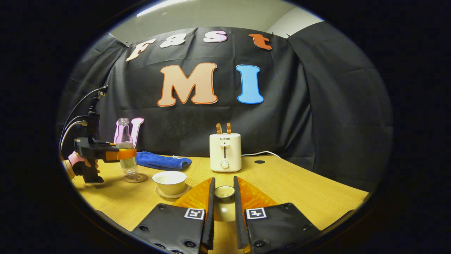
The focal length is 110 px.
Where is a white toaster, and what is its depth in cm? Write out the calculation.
Position in the image: (224, 142)
Endpoints: (209, 152), (241, 152)
Size in the image = 241 - 209 = 32 px
Actual size ~ 13.5 cm
Distance from the camera = focal length * actual size / size in the image = 110 * 13.5 / 32 = 46.4 cm
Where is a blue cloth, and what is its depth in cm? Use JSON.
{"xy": [152, 161], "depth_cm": 44.8}
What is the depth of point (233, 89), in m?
0.708
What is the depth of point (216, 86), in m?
0.686
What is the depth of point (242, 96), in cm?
71.6
